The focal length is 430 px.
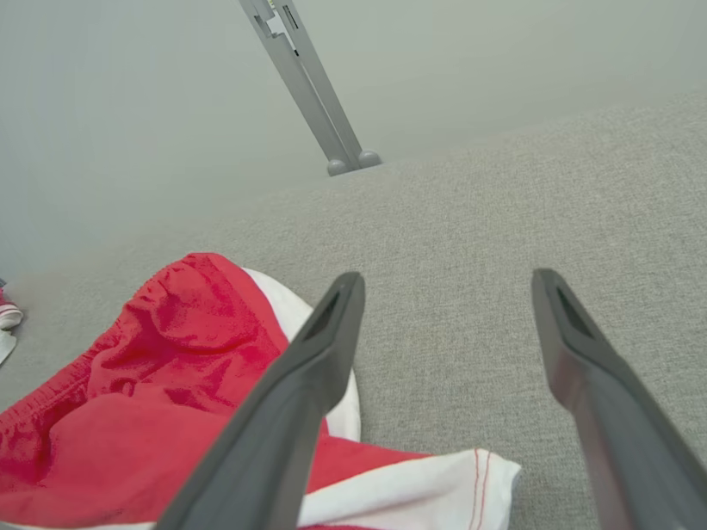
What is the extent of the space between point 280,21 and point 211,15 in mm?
109

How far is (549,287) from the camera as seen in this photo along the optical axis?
0.312 ft

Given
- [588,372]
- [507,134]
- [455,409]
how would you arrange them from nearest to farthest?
[588,372], [455,409], [507,134]

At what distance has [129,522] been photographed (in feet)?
0.62

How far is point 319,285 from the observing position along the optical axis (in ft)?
1.08

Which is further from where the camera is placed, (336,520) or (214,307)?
(214,307)

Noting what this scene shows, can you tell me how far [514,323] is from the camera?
0.23 meters

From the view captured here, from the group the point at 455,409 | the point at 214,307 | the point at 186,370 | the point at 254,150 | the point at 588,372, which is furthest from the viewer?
the point at 254,150

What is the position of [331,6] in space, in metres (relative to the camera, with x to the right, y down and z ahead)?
(-0.034, -0.394, 0.644)

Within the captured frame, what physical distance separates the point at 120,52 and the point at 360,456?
2.724 feet

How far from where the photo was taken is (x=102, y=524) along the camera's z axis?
0.640 ft

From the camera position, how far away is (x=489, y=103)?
0.69 m

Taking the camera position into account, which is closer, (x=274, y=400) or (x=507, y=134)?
(x=274, y=400)

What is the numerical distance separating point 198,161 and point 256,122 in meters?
0.16

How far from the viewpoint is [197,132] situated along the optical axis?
2.767ft

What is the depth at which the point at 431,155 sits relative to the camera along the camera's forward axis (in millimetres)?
434

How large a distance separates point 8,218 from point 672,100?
1304 millimetres

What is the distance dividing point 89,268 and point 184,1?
433 mm

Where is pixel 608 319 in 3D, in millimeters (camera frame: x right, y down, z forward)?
(136, 30, 207)

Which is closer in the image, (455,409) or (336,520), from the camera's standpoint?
(336,520)

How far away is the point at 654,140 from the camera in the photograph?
0.29 m

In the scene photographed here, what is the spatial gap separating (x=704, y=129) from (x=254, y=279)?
0.36 m

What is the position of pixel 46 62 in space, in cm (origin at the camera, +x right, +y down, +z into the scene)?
(-52.4, -35.0, 80.0)
